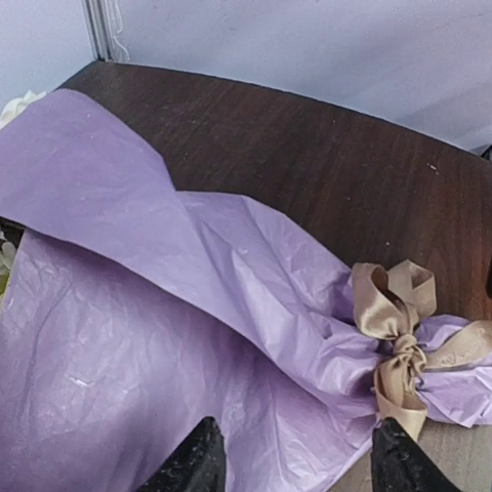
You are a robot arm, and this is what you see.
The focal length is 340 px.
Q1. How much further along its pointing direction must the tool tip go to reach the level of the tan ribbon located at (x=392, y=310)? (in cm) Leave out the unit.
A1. 11.1

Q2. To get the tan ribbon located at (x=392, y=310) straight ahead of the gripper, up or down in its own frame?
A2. down

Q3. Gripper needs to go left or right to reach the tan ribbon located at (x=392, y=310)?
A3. right

